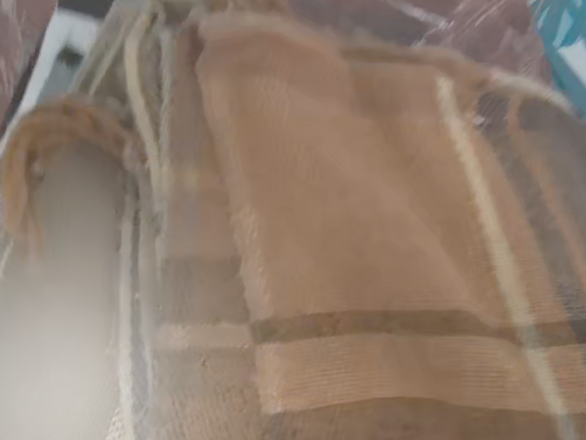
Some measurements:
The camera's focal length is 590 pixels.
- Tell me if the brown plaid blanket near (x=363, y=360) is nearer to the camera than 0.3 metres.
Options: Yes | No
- Yes
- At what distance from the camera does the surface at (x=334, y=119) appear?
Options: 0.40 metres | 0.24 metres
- 0.24 metres
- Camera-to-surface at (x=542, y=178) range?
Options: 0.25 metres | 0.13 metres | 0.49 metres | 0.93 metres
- 0.25 metres
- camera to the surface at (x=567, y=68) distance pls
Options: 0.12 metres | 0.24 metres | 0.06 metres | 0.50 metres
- 0.50 metres
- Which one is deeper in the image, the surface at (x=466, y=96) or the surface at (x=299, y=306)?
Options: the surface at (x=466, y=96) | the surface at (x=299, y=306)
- the surface at (x=466, y=96)
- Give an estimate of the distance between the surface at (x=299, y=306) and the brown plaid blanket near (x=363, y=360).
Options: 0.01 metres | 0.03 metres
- 0.03 metres
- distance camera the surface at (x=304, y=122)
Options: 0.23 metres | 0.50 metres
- 0.23 metres
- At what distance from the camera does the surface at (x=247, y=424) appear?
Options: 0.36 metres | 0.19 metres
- 0.19 metres
